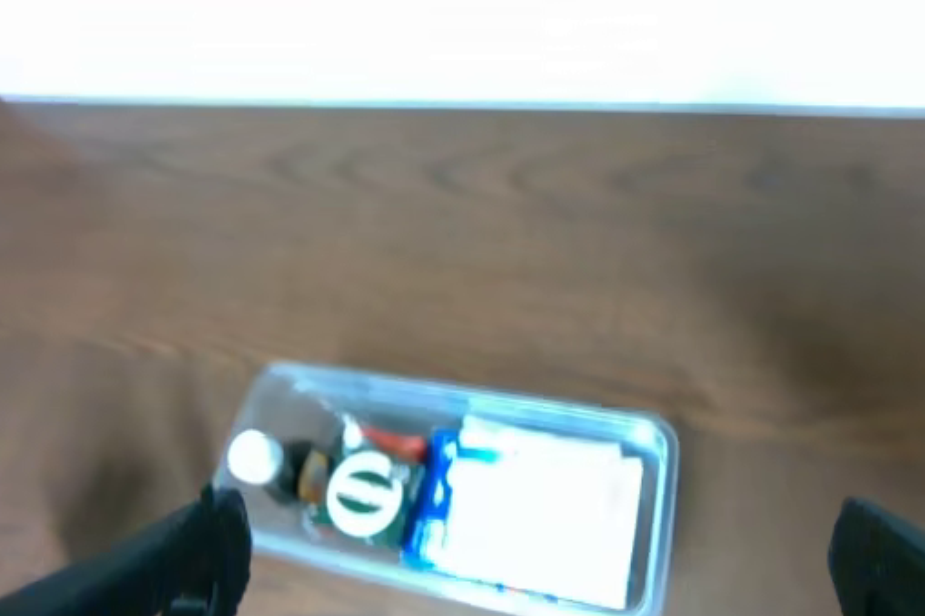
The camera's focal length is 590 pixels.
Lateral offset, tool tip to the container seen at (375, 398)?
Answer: From here, 13.3 cm to the left.
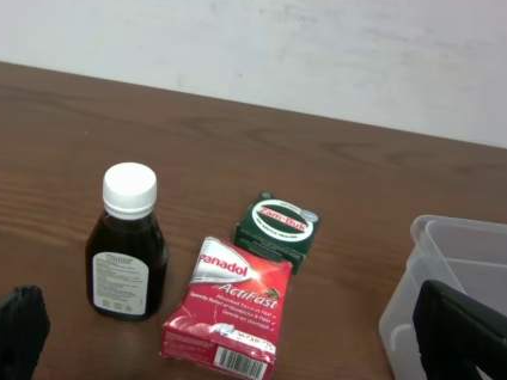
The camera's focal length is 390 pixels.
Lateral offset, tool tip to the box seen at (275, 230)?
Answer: From here, 4.6 cm to the right.
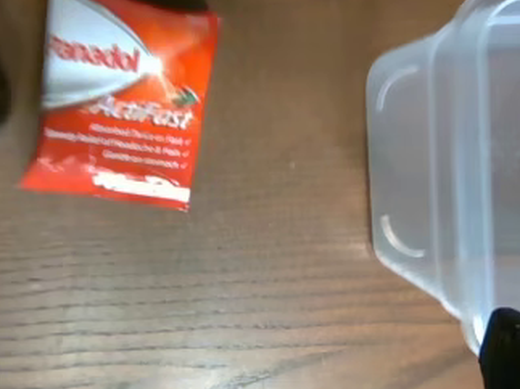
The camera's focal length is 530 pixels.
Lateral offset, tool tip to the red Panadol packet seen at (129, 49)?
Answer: From here, 3.6 cm to the left.
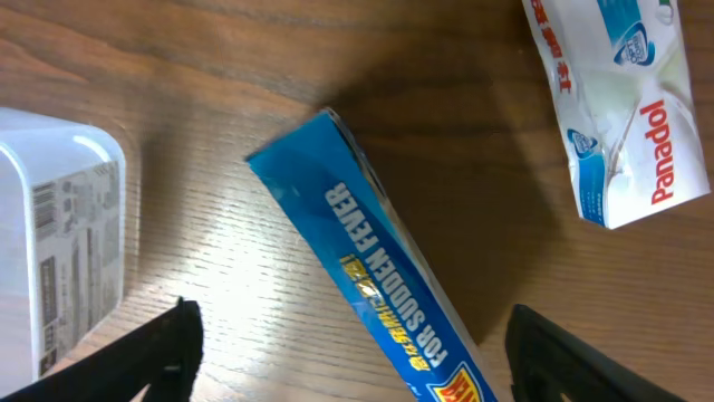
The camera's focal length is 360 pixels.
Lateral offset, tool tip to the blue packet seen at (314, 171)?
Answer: From here, 1.0 cm to the left.
